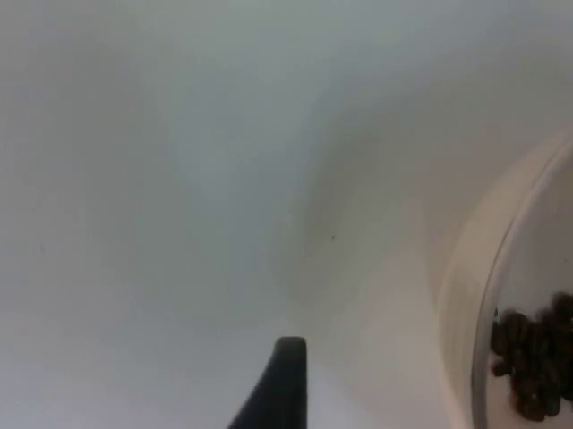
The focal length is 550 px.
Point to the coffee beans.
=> 533,362
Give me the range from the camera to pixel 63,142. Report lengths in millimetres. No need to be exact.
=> 161 mm.
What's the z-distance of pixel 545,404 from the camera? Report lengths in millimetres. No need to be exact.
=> 185 mm.
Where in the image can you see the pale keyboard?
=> I can't see the pale keyboard here.
